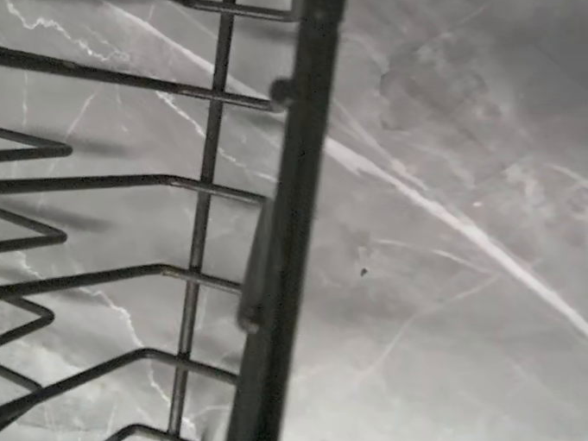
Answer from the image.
How far back from the lens is the spot at pixel <483, 295>? Answer in a sentence. Answer: The distance from the camera to the spot at pixel <483, 295> is 17.3 cm.
Now find how far the spot at pixel <405, 91> is from the spot at pixel <483, 295>. Answer in a sentence. Answer: Between the spot at pixel <483, 295> and the spot at pixel <405, 91>, the distance is 5.9 cm.
How far does the spot at pixel <464, 430> lie from the point of view of this shot? Answer in a sentence. Answer: The camera sees the spot at pixel <464, 430> at a depth of 17.9 cm.
is the spot at pixel <110, 100> behind the spot at pixel <405, 91> depth-wise Answer: Yes.
From this vantage point, how far off is the spot at pixel <520, 322>? Answer in a sentence. Answer: The estimated depth of the spot at pixel <520, 322> from the camera is 17.1 cm.
How far into the scene is the spot at pixel <544, 252>, counting from the camera? Answer in a sentence. Answer: In this image, the depth of the spot at pixel <544, 252> is roughly 16.7 cm.
How far do you reckon the spot at pixel <544, 252> is from the spot at pixel <110, 100>? Answer in a sentence. Answer: A straight line from the spot at pixel <544, 252> to the spot at pixel <110, 100> would be 14.5 cm long.
What's the 3D distance the spot at pixel <527, 385> to the spot at pixel <520, 322>? Answer in a sentence. Answer: The estimated distance from the spot at pixel <520, 322> to the spot at pixel <527, 385> is 1.7 cm.
